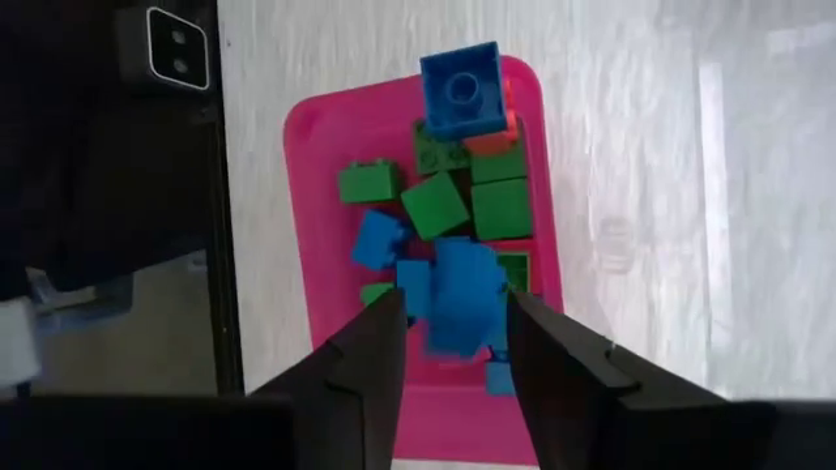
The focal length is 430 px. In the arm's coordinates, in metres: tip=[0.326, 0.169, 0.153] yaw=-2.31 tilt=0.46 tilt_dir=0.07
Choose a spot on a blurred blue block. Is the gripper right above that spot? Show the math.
Blurred blue block: at (464, 308)
Spot straight below the gripper: (514, 261)
Gap right in the image ≈ -0.022 m
Gap up in the image ≈ -0.023 m
Image right, in the arm's axes = (cos(yaw), sin(yaw)) = (cos(-2.31), sin(-2.31)) = (-0.674, -0.739)
Image up, in the arm's axes = (-sin(yaw), cos(yaw)) = (0.739, -0.674)
Move = gap right × image right + gap up × image up = -0.022 × (-0.674, -0.739) + (-0.023) × (0.739, -0.674) = (-0.002, 0.032) m
Goal = tip + move = (0.326, 0.169) + (-0.002, 0.032) = (0.324, 0.201) m
Length of the move = √((-0.002)² + 0.032²) = 0.032 m
Lined up (within 0.02 m)? 0.032 ≥ 0.02, so no
